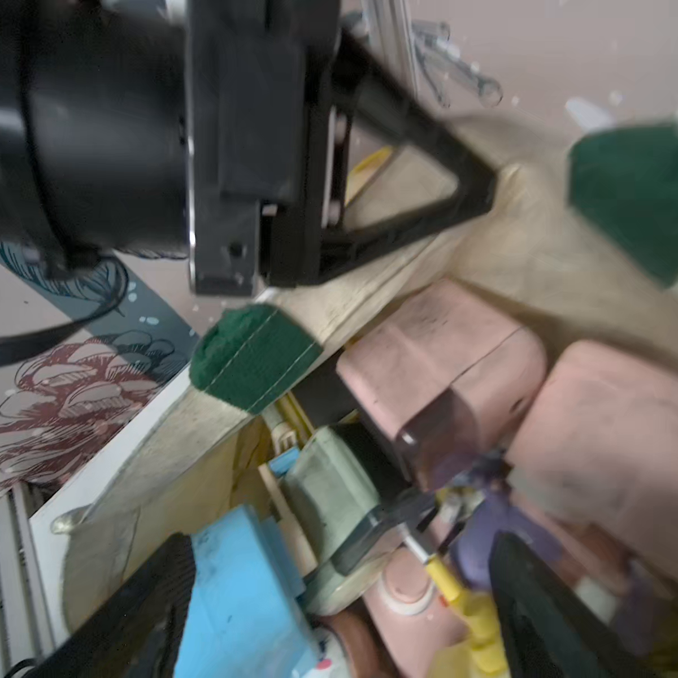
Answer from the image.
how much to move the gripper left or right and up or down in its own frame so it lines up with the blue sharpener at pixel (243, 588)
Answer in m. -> Left: 0.043 m, down: 0.073 m.
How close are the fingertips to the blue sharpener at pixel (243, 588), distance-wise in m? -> 0.092 m.
